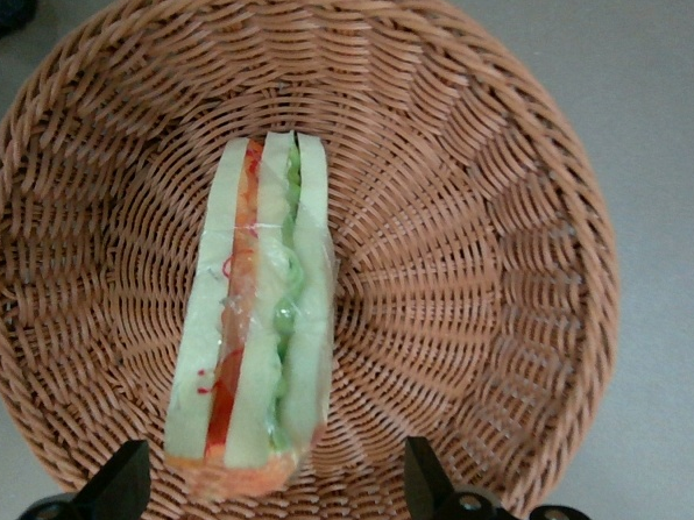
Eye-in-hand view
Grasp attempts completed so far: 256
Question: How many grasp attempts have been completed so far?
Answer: A total of 256 grasp attempts have been completed so far.

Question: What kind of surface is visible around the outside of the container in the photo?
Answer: A plain, light grey surface.

Question: Let me know the depth of the reddish-brown wicker basket at [477, 249].
Answer: 22.5 centimetres

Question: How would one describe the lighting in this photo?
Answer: Fairly even, soft and slightly dim.

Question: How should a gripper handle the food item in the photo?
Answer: Grip it gently to avoid crushing it.

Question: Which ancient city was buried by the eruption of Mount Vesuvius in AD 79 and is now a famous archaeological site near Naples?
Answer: The city was Pompeii.

Question: How far are the reddish-brown wicker basket at [477, 249] and the spot at [572, 513] from each other?
Answer: 14.1 centimetres

